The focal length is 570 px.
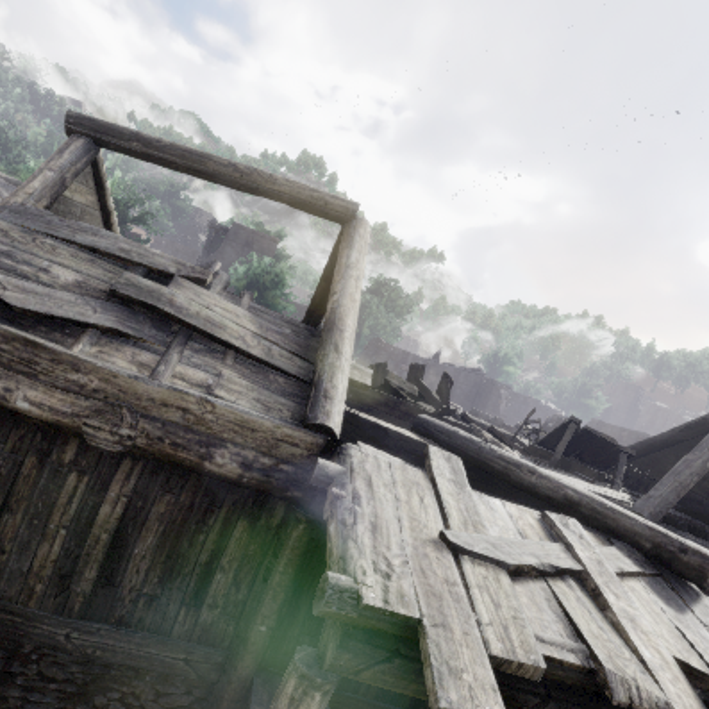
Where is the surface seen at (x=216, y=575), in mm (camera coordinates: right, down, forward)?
(-1612, 2613, 6374)

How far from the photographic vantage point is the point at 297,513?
634 cm

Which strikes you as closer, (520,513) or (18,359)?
(18,359)

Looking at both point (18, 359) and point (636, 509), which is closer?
point (18, 359)

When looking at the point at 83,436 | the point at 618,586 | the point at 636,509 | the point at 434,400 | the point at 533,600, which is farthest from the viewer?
the point at 434,400

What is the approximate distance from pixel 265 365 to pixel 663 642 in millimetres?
5222

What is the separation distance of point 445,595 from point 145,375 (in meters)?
3.95

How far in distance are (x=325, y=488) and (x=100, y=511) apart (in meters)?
2.54

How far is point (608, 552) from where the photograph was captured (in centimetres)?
647

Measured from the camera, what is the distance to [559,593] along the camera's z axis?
5.14 metres

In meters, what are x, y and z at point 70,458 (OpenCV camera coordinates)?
(-3.10, 1.16, 6.07)

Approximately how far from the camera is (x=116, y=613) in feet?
20.4

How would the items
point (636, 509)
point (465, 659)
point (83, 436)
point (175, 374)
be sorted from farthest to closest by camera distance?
point (636, 509) → point (175, 374) → point (83, 436) → point (465, 659)

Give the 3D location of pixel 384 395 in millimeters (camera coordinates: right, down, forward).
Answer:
(686, 1017, 13075)

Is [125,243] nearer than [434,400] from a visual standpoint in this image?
Yes

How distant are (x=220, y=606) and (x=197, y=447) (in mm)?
1993

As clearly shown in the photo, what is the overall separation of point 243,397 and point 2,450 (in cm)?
261

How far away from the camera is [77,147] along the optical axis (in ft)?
31.6

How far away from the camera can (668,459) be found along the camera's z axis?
13911 millimetres

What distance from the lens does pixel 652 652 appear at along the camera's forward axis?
186 inches

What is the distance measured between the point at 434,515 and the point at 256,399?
2.45m

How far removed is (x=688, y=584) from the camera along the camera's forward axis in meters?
6.62

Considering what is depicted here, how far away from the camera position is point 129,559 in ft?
20.4
